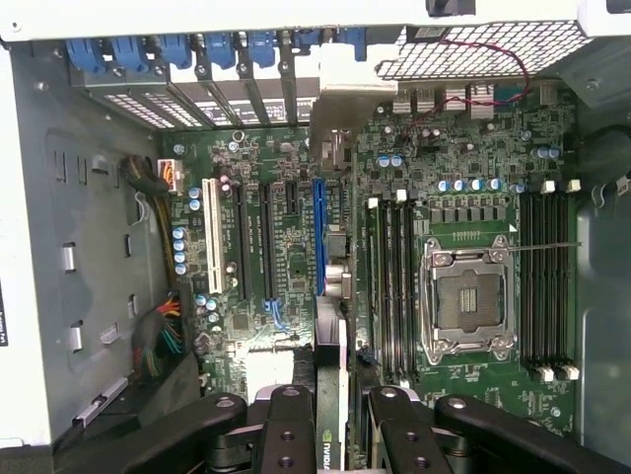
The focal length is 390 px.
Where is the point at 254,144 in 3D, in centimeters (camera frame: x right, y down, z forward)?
(-4.6, -7.4, 29.8)

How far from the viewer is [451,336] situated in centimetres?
31.0

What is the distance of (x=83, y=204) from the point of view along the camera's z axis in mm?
196

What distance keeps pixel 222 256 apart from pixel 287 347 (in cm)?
8.8

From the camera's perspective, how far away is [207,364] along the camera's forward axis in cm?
30.8

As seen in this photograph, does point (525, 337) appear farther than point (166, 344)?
Yes

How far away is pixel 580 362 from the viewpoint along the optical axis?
313 millimetres

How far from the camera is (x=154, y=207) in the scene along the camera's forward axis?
0.934 ft

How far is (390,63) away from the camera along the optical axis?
23.0 centimetres

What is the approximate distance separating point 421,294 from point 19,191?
26.2cm

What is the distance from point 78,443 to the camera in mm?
170

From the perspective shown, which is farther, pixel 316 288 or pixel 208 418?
pixel 316 288

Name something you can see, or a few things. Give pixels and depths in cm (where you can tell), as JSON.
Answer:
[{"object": "motherboard", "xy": [287, 211], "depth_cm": 30.1}, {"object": "graphics card", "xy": [327, 447]}]

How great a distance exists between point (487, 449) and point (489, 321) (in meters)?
0.246

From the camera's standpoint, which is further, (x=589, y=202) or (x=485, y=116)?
(x=589, y=202)

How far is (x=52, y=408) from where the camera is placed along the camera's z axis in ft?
0.540

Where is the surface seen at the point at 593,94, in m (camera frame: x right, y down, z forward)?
(0.177, -0.093, 0.243)

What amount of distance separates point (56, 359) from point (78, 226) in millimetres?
64
